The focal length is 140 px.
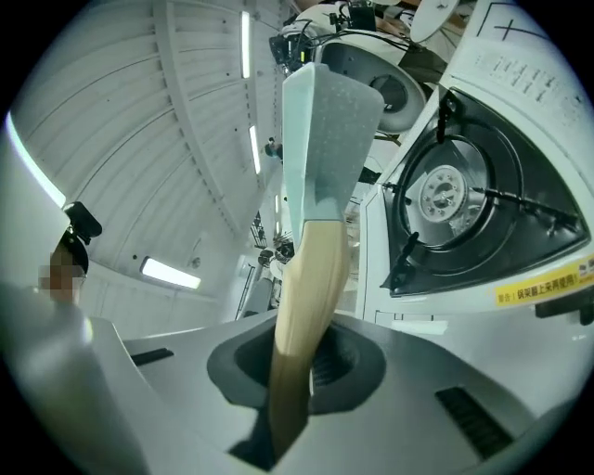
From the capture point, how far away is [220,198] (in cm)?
277.0

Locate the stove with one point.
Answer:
(520, 83)

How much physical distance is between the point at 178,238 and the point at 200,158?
1434 mm

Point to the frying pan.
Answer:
(329, 121)

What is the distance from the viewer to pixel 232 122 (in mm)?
2494

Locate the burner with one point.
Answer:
(446,195)

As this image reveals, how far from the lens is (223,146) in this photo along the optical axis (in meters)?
2.524

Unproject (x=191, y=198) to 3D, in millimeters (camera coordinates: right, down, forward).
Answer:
(-1930, -718, 2129)

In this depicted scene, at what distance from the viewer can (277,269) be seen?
71.70 inches

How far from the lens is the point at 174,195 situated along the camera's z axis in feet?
5.663

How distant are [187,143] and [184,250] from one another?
1870mm

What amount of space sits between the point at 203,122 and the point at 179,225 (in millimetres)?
1871

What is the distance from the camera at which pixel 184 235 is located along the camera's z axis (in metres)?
2.146

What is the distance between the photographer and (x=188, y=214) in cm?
216.3

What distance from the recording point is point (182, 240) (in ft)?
6.963

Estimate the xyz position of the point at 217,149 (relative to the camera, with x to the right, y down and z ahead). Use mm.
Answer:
(-1679, -1833, 2400)

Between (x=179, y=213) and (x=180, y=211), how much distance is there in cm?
3.5
